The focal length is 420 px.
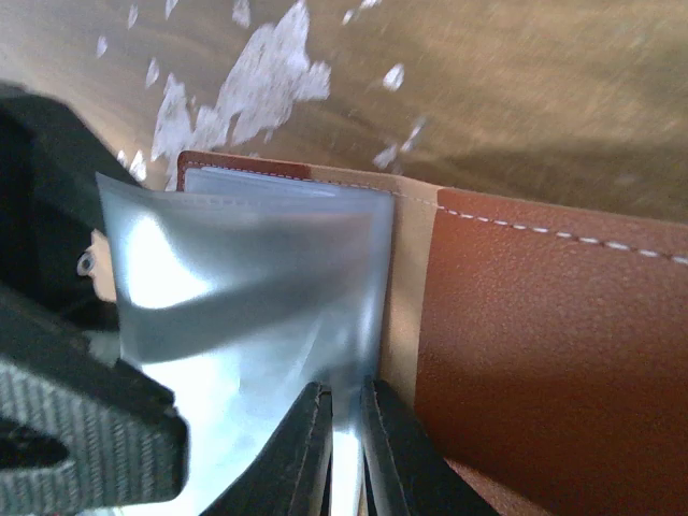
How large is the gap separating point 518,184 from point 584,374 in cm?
3.3

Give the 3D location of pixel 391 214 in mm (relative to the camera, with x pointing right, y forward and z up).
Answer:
(10, 88, 9)

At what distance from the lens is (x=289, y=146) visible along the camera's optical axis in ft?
0.36

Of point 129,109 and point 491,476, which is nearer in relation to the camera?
point 491,476

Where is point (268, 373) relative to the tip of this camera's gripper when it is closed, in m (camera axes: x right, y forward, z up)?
(-0.019, 0.005, 0.006)

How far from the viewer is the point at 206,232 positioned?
3.45 inches

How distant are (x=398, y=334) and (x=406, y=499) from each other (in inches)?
1.58

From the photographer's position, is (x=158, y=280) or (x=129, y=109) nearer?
(x=158, y=280)

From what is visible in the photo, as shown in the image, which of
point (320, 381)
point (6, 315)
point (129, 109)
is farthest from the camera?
point (129, 109)

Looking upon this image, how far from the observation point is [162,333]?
94 mm

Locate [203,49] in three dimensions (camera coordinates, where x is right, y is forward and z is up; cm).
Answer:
(-4.4, 13.0, 6.6)

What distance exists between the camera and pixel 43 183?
0.09 meters

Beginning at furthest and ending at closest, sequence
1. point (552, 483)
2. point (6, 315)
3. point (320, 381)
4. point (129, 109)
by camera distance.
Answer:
1. point (129, 109)
2. point (320, 381)
3. point (552, 483)
4. point (6, 315)

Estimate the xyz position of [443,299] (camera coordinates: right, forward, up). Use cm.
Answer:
(1.9, 8.2, -0.8)

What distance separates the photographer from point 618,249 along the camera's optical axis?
0.207ft

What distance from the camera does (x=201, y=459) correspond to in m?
0.12

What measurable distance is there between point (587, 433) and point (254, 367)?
6.9cm

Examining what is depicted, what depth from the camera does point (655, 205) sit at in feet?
0.20

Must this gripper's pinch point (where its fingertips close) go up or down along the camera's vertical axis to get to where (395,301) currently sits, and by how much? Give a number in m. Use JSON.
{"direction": "up", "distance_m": 0.024}

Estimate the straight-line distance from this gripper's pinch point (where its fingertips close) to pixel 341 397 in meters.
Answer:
0.002

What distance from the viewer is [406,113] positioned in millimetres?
85

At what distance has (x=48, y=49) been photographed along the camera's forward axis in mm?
230

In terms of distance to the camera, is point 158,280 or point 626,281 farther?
point 158,280

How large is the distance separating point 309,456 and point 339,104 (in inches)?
2.89

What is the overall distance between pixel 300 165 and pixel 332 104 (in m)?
0.02

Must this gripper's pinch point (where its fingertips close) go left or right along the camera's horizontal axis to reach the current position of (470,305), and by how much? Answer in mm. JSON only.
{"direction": "right", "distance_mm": 23}

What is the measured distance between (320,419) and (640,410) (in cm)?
5.2
